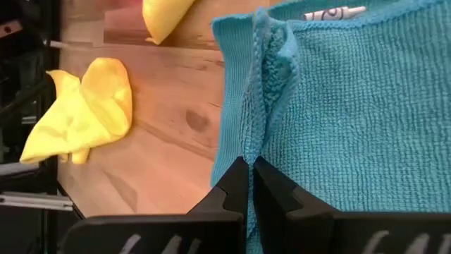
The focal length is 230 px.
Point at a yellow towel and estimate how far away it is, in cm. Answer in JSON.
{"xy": [85, 122], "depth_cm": 35.6}
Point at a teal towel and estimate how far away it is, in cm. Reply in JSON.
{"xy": [337, 106], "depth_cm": 12.7}
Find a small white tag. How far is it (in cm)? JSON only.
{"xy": [339, 13], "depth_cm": 12.9}
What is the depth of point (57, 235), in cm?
55.7
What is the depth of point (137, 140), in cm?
28.6
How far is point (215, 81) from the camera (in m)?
0.198
